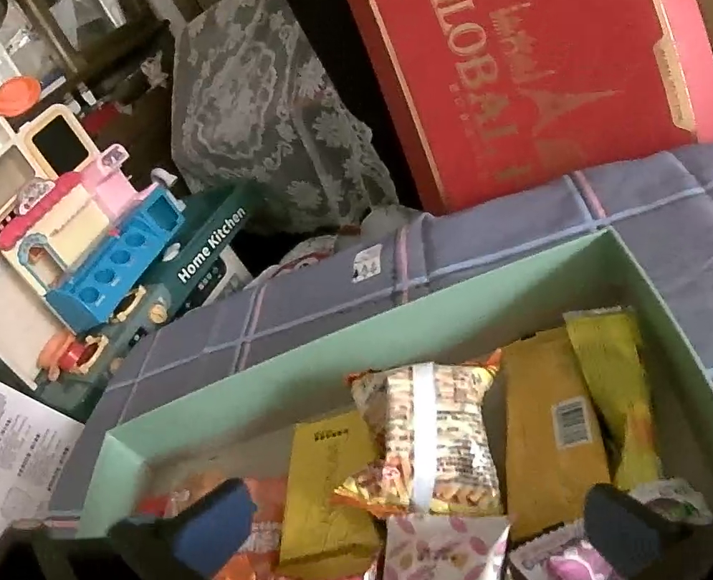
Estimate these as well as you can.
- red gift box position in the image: <525, 44>
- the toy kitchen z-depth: 832 mm.
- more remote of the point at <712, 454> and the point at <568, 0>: The point at <568, 0>.
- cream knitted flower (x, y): Not found.
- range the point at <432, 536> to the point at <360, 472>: 48 mm.
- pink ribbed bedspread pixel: Not in this picture.
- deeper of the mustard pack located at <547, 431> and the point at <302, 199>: The point at <302, 199>.
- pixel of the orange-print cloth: Not in the image.
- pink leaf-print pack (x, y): <443, 575>
